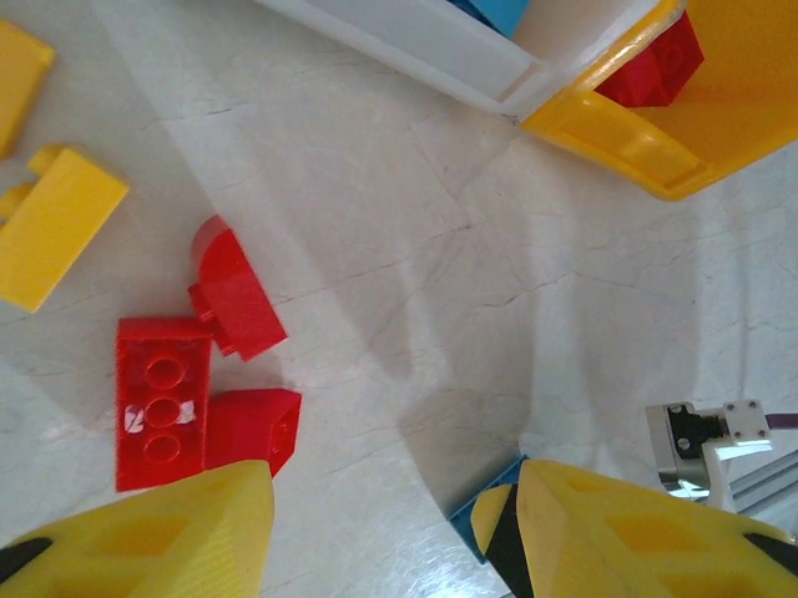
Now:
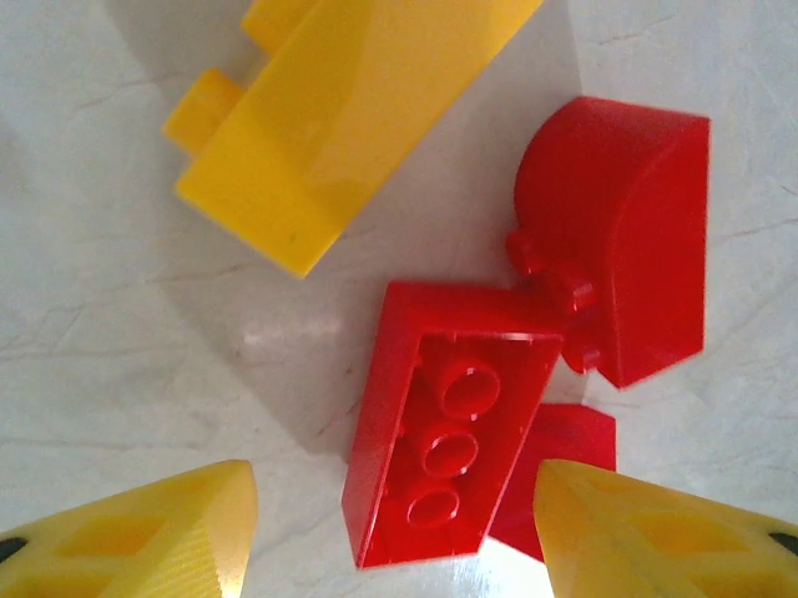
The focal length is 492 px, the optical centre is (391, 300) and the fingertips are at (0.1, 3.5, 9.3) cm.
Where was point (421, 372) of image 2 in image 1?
[128, 363]
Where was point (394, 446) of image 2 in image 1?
[121, 409]
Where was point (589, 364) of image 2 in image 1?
[230, 350]
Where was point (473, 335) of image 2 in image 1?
[154, 339]
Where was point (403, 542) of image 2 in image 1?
[148, 473]
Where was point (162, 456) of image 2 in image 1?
out of view
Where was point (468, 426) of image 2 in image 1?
[169, 393]
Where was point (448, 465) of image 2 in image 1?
[164, 419]
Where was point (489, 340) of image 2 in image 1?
[166, 341]
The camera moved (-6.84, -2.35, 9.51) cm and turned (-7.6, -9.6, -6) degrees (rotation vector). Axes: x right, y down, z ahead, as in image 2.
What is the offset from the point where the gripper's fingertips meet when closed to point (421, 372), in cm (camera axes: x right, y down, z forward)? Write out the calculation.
Match in image 1: (128, 363)
Lens distortion: small
With the camera's turn undone = (128, 363) rotated by (7.6, 9.6, 6) degrees = (226, 274)
Parallax in x = 226 - 421 = -195 px
Pixels from centre = 226 - 391 = -165 px
Depth = (focal length × move right - pixels from centre × move ahead) / parallax = (492 × (-6.84) - (-165) × 9.51) / (-195) = (-3365.28 - (-1569.15)) / (-195) = -1796.13 / (-195) = 9.2 cm
Right of the camera = (x - centre x) × depth / focal length = (421 - 391) × 9.2 / 492 = 0.6 cm
Down from the camera = (y - centre y) × depth / focal length = (372 - 300) × 9.2 / 492 = 1.3 cm
From the fingertips = (right, down, depth) - fingertips = (0.6, 1.3, 9.2) - (0.1, 3.5, 9.3) = (0.5, -2.2, -0.1) cm
Between the fingers? no
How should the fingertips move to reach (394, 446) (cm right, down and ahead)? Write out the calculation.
Match in image 1: (121, 409)
Lens distortion: small
With the camera's turn undone = (121, 409) rotated by (7.6, 9.6, 6) degrees = (218, 315)
Parallax in x = 218 - 394 = -176 px
Pixels from centre = 218 - 391 = -173 px
Depth = (focal length × move right - pixels from centre × move ahead) / parallax = (492 × (-6.84) - (-173) × 9.51) / (-176) = (-3365.28 - (-1645.23)) / (-176) = -1720.05 / (-176) = 9.8 cm
Right of the camera = (x - centre x) × depth / focal length = (394 - 391) × 9.8 / 492 = 0.1 cm
Down from the camera = (y - centre y) × depth / focal length = (446 - 300) × 9.8 / 492 = 2.9 cm
From the fingertips = (right, down, depth) - fingertips = (0.1, 2.9, 9.8) - (0.1, 3.5, 9.3) = (0.0, -0.6, 0.5) cm
Between the fingers? maybe
